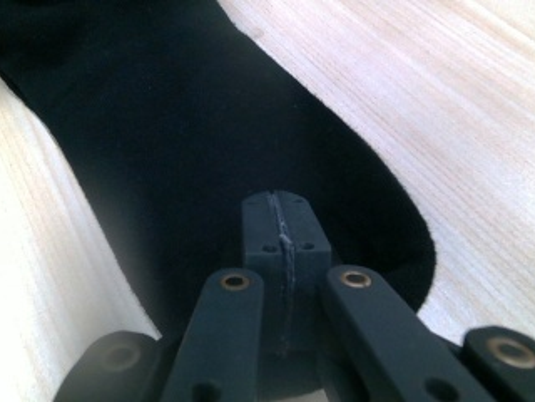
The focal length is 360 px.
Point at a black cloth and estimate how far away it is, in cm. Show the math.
Location: (189, 129)
Edge pixels: (95, 212), (293, 78)
Span in pixels = √((293 - 95)² + (212 - 78)²) = 239 px
Physical span ≈ 8.5 cm
Depth = focal length · physical span / span in pixels = 360 · 8.5 / 239 = 12.8 cm
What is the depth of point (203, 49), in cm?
14.2
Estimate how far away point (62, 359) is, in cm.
11.1
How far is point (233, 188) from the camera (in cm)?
11.0
